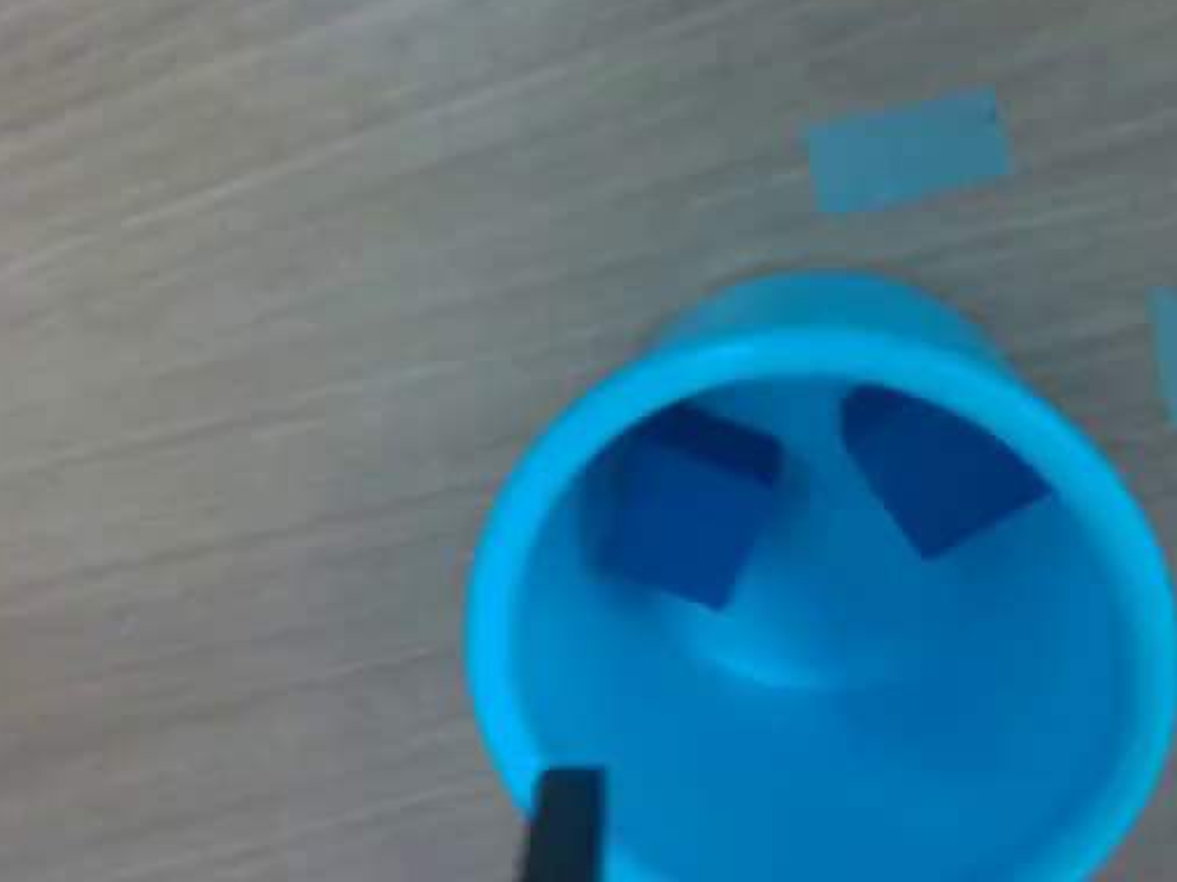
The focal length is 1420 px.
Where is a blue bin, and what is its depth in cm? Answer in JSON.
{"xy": [885, 713], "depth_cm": 26.2}
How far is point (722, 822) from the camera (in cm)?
23.3
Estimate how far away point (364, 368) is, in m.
0.28
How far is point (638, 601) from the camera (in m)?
0.26
